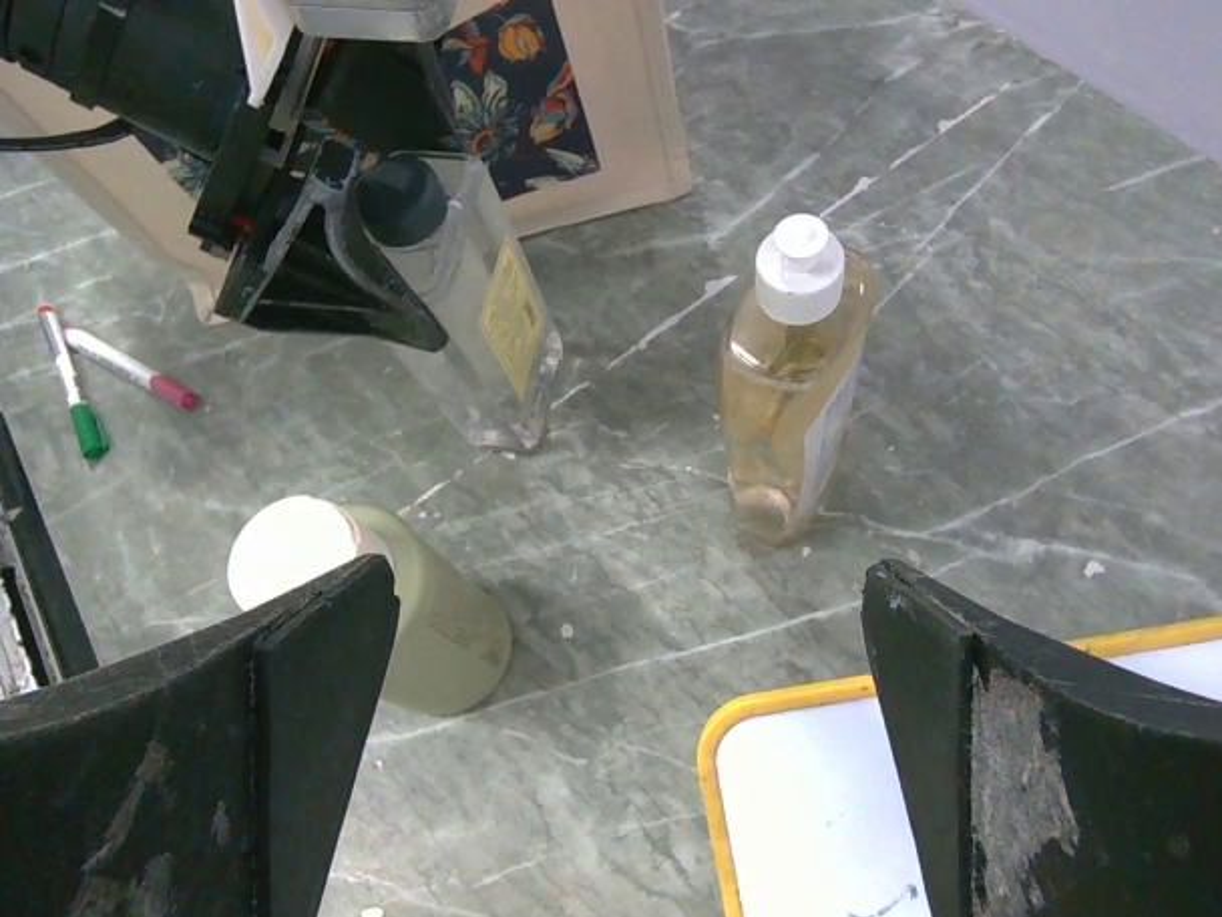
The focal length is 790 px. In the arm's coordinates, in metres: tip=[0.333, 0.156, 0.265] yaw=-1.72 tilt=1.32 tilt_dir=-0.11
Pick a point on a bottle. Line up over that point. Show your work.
Bottle: at (796, 330)
Going straight down, the gripper lands at: (722, 734)
Offset right in the image ~ 0.039 m
Offset up in the image ~ 0.117 m
Image right, in the arm's axes = (cos(yaw), sin(yaw)) = (cos(-1.72), sin(-1.72)) = (-0.149, -0.989)
Image up, in the arm's axes = (-sin(yaw), cos(yaw)) = (0.989, -0.149)
Move = offset right * image right + offset up * image up = 0.039 * (-0.149, -0.989) + 0.117 * (0.989, -0.149) = (0.110, -0.056) m
New position = tip + move = (0.333, 0.156) + (0.110, -0.056) = (0.443, 0.100) m
Length of the move = sqrt(0.110**2 + (-0.056)**2) = 0.123 m
Lined up before the move (within 0.02 m)? 0.123 >= 0.02, so no
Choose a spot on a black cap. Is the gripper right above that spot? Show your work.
Black cap: at (398, 192)
Going straight down, the gripper lands at: (722, 734)
Offset right in the image ~ -0.110 m
Offset up in the image ~ 0.182 m
Image right, in the arm's axes = (cos(yaw), sin(yaw)) = (cos(-1.72), sin(-1.72)) = (-0.149, -0.989)
Image up, in the arm's axes = (-sin(yaw), cos(yaw)) = (0.989, -0.149)
Move = offset right * image right + offset up * image up = -0.110 * (-0.149, -0.989) + 0.182 * (0.989, -0.149) = (0.196, 0.082) m
New position = tip + move = (0.333, 0.156) + (0.196, 0.082) = (0.529, 0.238) m
Length of the move = sqrt(0.196**2 + 0.082**2) = 0.212 m
Lined up (within 0.02 m)? 0.212 >= 0.02, so no
